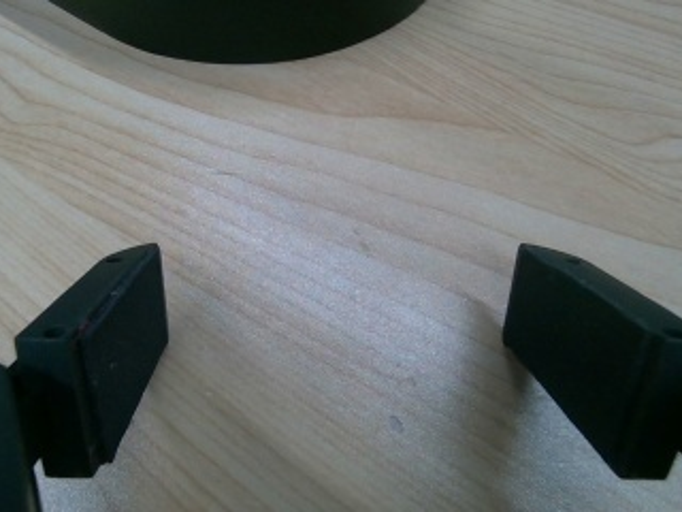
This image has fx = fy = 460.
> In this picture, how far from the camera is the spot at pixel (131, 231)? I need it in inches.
About 4.3 inches.
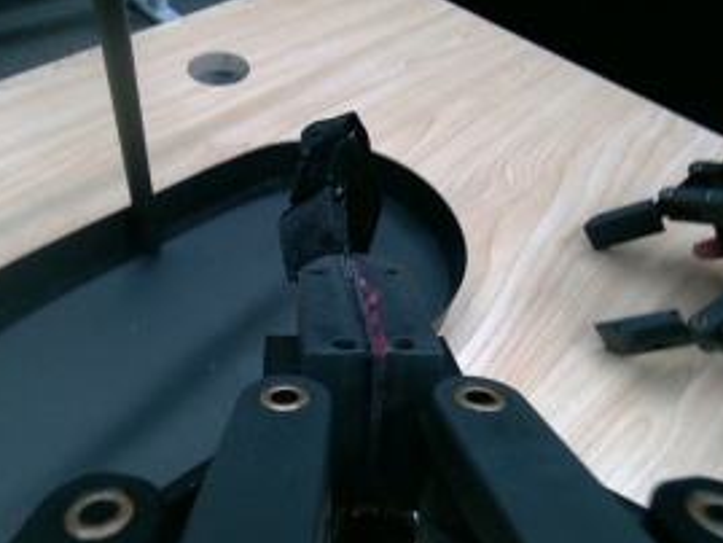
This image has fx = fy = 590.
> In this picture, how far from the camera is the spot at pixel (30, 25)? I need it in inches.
About 64.1 inches.
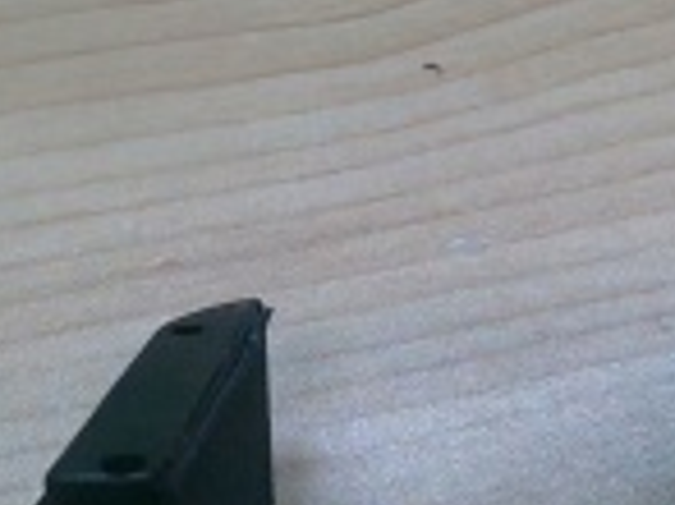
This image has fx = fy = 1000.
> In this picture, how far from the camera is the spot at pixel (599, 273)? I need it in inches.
About 4.8 inches.
